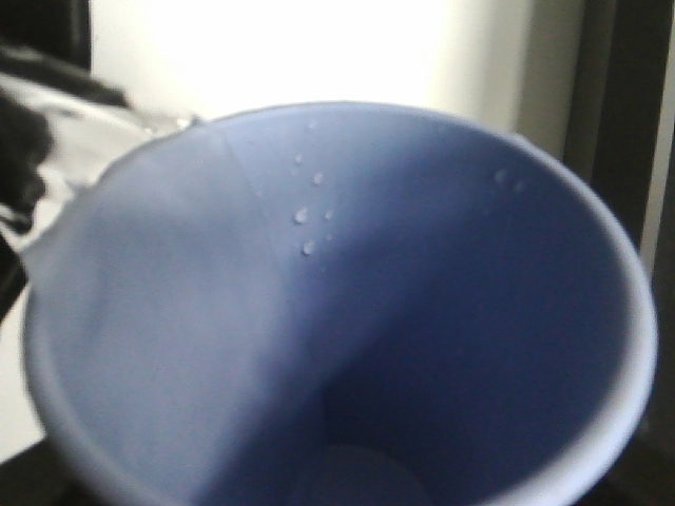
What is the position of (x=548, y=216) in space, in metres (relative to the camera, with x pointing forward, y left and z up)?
(0.098, -0.039, 0.005)

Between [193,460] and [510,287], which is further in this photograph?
[510,287]

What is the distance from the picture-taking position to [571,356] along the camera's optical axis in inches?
3.51

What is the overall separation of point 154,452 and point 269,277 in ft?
0.21

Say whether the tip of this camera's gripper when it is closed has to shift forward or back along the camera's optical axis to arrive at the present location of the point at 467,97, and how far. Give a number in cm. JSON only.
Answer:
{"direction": "forward", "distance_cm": 19.2}

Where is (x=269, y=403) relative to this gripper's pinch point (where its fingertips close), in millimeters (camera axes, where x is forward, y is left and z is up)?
(15, 19, -9)

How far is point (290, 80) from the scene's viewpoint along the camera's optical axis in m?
0.32

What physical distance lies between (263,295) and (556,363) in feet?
0.23

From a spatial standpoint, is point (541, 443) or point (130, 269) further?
point (130, 269)

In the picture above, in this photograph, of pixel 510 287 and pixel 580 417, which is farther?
pixel 510 287

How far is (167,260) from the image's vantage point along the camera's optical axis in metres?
0.11

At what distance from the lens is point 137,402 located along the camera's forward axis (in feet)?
0.30

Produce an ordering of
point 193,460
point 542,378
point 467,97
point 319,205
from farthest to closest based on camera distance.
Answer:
point 467,97
point 319,205
point 542,378
point 193,460

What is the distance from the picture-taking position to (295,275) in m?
0.14

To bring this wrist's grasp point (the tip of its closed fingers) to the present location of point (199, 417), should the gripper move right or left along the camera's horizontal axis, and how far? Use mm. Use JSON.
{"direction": "left", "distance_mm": 23}

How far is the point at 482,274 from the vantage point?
11.4cm

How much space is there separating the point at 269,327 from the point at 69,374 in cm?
5.8

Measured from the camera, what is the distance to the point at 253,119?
0.406 feet

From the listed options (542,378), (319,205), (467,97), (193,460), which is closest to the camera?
(193,460)

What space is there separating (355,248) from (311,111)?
0.04 m

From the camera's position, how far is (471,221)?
0.381 ft

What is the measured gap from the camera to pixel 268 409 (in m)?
0.12

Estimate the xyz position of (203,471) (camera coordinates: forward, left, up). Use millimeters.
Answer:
(69, 18, -30)

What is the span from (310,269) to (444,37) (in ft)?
0.75

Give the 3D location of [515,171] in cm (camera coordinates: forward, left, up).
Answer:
(10.4, -3.5, 1.4)

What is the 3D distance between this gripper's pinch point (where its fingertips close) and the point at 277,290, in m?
0.03
